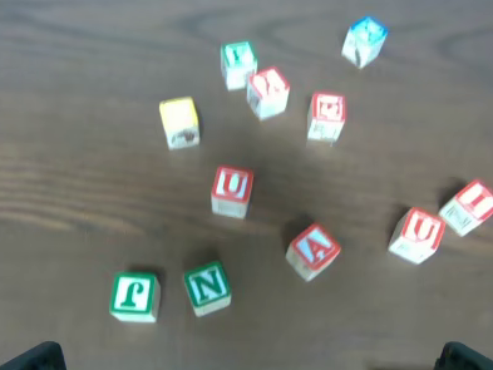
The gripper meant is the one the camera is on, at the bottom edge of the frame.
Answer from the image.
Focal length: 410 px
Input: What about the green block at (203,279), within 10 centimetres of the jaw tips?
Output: no
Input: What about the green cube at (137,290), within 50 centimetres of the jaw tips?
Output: yes
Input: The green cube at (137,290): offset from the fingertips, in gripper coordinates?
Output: 8.0 centimetres to the left, then 10.3 centimetres down, then 17.5 centimetres forward
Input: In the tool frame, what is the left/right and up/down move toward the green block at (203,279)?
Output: 3.2 centimetres to the left, then 9.9 centimetres down
